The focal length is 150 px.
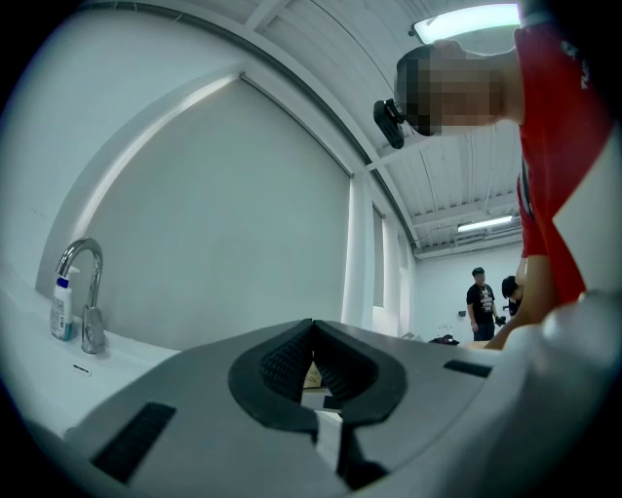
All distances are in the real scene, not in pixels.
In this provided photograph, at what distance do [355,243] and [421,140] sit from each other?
4.722 ft

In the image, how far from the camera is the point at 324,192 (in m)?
1.25

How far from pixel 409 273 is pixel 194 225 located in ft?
10.89

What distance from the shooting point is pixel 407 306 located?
90.22 inches

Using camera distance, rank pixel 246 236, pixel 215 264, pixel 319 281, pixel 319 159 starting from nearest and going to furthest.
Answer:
pixel 215 264 → pixel 246 236 → pixel 319 281 → pixel 319 159

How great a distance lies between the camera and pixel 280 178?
36.07 inches

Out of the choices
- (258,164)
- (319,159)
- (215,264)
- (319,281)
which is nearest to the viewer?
(215,264)

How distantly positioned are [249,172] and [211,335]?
2.784 feet

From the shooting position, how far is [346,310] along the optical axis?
3.810ft

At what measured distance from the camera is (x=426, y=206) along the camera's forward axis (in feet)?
7.58

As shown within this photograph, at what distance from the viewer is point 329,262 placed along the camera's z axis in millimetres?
1148

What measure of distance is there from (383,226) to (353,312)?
5.646 feet

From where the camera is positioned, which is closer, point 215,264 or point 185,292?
point 185,292

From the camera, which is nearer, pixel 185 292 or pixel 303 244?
pixel 185 292

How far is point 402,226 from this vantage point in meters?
2.75

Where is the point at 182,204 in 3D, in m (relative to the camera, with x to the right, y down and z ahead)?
(-0.548, -0.192, 0.499)

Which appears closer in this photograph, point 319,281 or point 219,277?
point 219,277

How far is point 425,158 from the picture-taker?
1.51 meters

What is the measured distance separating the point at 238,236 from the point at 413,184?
8.462 ft

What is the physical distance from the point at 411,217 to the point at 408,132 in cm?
186.7

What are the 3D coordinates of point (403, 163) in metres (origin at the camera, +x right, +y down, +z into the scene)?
(1.286, -1.201, 1.686)

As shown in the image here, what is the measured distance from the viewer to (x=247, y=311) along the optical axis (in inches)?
25.47

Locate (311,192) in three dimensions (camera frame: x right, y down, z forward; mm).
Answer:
(4, -450, 1123)
